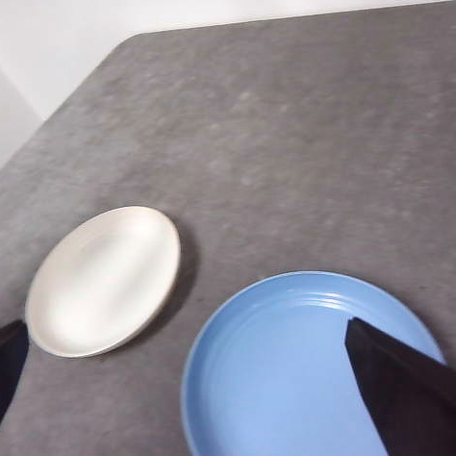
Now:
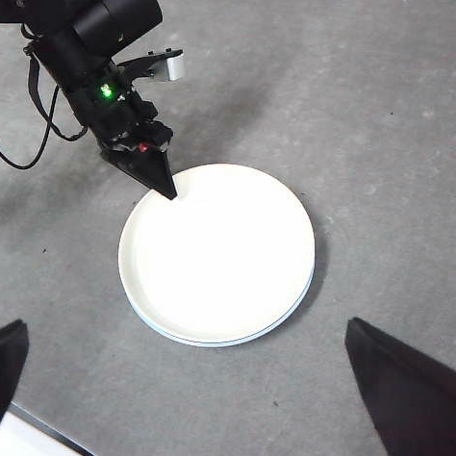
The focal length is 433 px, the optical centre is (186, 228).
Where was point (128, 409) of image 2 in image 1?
out of view
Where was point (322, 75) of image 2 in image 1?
[435, 120]
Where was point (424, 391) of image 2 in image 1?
on the gripper
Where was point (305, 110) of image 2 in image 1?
[415, 167]
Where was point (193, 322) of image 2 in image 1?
out of view
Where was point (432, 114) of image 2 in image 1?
out of view
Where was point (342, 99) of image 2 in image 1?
out of view
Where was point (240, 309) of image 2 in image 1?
out of view
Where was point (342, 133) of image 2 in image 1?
out of view
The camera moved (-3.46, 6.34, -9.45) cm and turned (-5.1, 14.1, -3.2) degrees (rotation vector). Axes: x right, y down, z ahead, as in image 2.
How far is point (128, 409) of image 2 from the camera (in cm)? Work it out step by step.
In image 1: out of view, so can't triangulate
Depth by eye: about 40.1 cm
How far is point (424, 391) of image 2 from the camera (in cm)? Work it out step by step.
In image 1: it moves with the camera, so can't triangulate
Depth by eye: about 8.7 cm
